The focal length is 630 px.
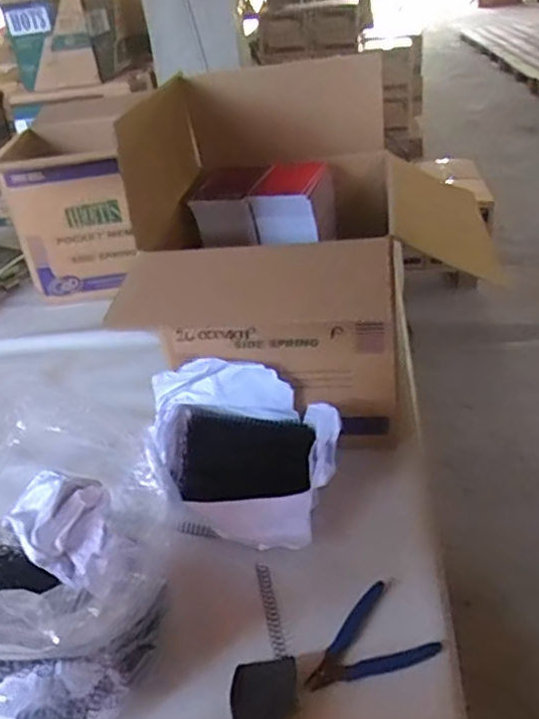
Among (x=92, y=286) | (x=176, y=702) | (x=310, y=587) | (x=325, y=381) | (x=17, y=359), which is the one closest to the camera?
(x=176, y=702)

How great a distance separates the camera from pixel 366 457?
829mm

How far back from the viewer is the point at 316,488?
27.06 inches

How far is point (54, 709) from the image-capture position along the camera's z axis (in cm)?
51.9

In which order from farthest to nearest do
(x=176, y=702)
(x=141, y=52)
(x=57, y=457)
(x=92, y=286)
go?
1. (x=141, y=52)
2. (x=92, y=286)
3. (x=57, y=457)
4. (x=176, y=702)

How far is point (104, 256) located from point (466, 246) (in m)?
0.633

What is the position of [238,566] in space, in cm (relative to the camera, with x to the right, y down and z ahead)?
(-3.2, 21.5, 66.7)

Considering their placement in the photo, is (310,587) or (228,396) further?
(228,396)

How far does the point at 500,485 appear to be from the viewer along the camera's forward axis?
181.0 cm

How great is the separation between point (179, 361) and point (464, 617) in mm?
1067

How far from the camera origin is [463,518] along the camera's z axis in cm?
166.7

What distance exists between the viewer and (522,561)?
1553mm

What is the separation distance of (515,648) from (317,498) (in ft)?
3.331

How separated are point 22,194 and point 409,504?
0.811 meters

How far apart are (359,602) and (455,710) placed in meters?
0.122

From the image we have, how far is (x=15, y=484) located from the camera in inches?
32.42

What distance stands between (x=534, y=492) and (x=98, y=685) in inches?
60.86

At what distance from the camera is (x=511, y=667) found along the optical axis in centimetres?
143.0

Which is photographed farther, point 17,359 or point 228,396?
point 17,359

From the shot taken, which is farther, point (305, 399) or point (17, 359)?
point (17, 359)

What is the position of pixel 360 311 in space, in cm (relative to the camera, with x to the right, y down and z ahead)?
(8.1, -4.3, 56.0)

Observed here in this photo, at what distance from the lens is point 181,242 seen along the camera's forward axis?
30.15 inches

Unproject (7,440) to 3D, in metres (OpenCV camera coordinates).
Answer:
(-0.368, 0.114, 0.887)
